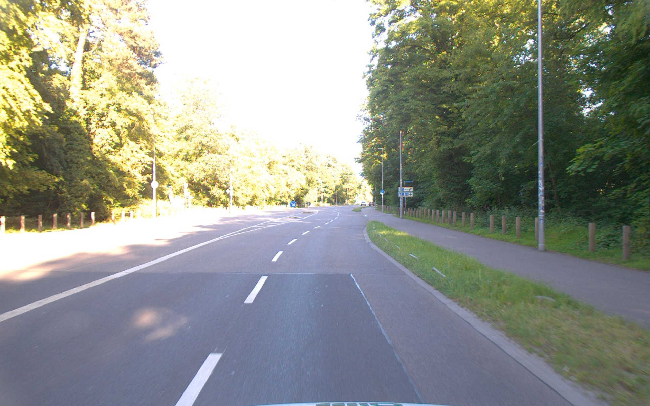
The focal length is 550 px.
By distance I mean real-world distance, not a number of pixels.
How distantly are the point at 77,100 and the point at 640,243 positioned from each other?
35.0 m

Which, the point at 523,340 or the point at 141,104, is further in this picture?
the point at 141,104

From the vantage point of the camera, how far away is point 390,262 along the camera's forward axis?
47.6 ft

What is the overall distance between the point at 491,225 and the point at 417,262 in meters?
11.6

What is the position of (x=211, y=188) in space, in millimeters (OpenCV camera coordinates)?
(-15879, -1422, 73166)

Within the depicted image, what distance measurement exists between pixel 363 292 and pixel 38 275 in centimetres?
682

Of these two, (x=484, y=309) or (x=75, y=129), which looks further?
(x=75, y=129)

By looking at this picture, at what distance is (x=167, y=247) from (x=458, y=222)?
1930cm

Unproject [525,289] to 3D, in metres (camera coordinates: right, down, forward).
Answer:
(3.09, 1.35, 8.65)

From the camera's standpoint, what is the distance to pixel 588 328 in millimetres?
6554

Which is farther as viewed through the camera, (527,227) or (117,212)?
(117,212)

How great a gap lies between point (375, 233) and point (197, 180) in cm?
5418

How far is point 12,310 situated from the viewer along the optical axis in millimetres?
7811

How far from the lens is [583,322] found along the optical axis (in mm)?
6830

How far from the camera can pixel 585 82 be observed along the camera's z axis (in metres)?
17.0

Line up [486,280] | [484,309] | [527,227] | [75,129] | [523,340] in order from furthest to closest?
[75,129] → [527,227] → [486,280] → [484,309] → [523,340]

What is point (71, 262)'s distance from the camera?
13631mm

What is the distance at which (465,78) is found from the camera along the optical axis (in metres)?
31.2

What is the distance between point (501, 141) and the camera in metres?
23.6

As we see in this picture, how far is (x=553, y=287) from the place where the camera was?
886 cm

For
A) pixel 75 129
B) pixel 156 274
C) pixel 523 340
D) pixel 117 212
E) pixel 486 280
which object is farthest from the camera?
pixel 117 212

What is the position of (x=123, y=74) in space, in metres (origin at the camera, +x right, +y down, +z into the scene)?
(-14.04, -8.10, 37.02)

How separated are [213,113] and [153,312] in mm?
65123
